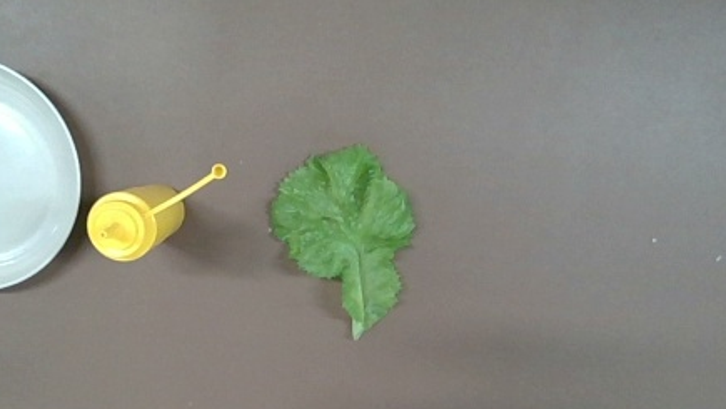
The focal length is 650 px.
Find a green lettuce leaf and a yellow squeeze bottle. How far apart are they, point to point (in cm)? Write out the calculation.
Green lettuce leaf: pixel (342, 219), depth ≈ 56.9 cm
Yellow squeeze bottle: pixel (129, 222), depth ≈ 42.8 cm
Offset across the image ≈ 15.6 cm
Depth offset = 56.9 − 42.8 = 14.1 cm
Straight-line distance = √(offset across the image² + depth offset²) = √(15.6² + 14.1²) = 21.0 cm
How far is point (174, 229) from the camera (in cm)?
55.2
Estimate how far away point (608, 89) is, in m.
0.56
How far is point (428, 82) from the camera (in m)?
0.56
